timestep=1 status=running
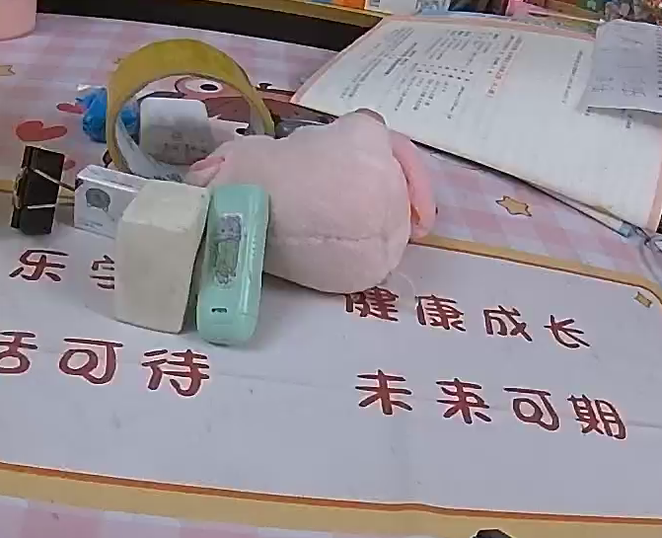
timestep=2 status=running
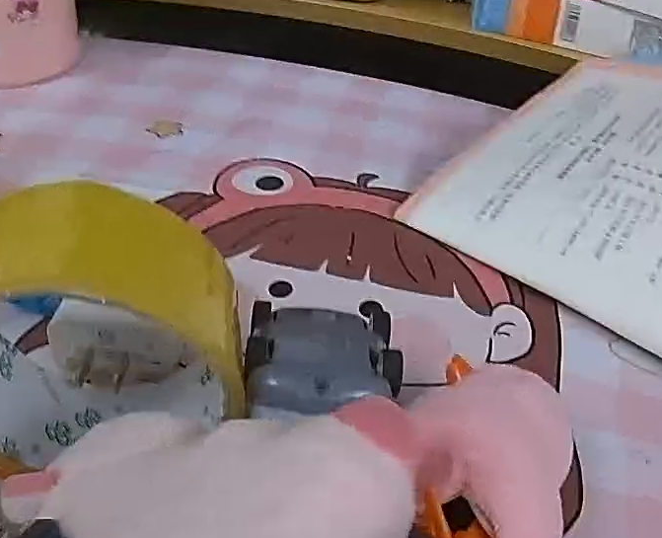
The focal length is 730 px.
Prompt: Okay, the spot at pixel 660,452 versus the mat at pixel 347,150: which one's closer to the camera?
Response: spot at pixel 660,452

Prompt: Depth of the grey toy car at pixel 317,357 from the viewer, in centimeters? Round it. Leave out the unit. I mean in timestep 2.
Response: 20

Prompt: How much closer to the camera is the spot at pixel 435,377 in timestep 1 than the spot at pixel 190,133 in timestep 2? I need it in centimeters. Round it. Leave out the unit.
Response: 7

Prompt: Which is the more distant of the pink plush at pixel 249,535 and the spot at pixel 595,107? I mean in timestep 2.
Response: spot at pixel 595,107

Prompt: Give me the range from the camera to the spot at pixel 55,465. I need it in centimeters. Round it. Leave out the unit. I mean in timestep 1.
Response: 24

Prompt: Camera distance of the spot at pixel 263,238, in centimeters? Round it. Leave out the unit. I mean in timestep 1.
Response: 32

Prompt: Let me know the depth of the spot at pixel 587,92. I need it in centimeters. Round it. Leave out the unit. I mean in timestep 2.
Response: 41

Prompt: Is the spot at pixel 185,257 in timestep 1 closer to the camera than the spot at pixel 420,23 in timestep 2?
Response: Yep.

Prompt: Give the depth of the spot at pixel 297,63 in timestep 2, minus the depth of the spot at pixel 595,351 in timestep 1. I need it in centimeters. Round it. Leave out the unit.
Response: 12

